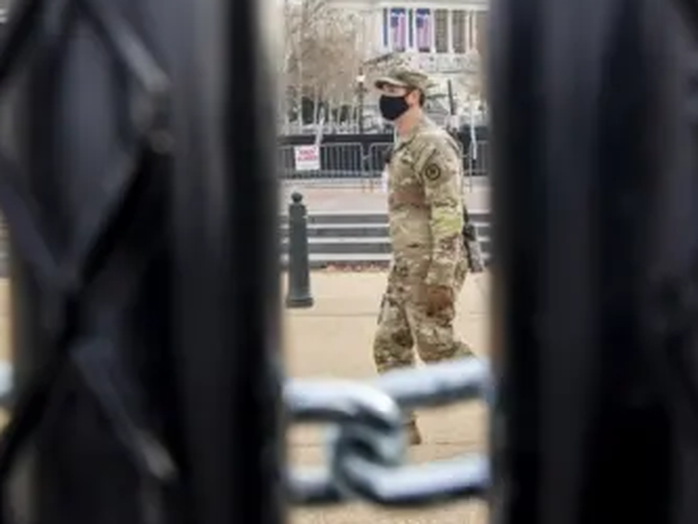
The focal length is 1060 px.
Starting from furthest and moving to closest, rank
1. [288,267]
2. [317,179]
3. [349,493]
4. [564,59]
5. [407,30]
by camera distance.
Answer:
[407,30] > [317,179] > [288,267] > [349,493] > [564,59]

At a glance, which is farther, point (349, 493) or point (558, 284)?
point (349, 493)

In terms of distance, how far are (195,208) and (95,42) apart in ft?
0.36

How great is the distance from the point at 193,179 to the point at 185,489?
180mm

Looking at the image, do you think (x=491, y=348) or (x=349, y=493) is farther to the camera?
(x=349, y=493)

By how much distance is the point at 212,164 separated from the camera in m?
0.61

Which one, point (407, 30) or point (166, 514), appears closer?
point (166, 514)

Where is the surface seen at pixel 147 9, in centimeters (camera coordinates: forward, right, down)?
(60, -11, -14)

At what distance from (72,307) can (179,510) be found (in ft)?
0.44

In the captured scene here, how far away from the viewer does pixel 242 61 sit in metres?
0.61

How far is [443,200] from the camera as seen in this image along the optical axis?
15.3 feet

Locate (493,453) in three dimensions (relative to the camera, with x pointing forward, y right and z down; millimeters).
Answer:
(646, 88, 116)

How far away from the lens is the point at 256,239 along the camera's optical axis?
2.04ft

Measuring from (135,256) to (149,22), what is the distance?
13 centimetres

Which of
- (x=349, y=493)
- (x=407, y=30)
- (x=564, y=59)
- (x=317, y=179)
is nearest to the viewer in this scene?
(x=564, y=59)

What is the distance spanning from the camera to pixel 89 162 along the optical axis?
0.62 metres

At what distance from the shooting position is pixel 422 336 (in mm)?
4623

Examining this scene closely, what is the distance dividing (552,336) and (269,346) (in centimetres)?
17

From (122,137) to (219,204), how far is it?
7 cm

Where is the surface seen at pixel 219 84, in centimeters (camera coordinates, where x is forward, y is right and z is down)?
(60, -7, -10)

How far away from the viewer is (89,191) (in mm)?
616

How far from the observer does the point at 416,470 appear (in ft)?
2.45

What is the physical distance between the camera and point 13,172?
2.03ft
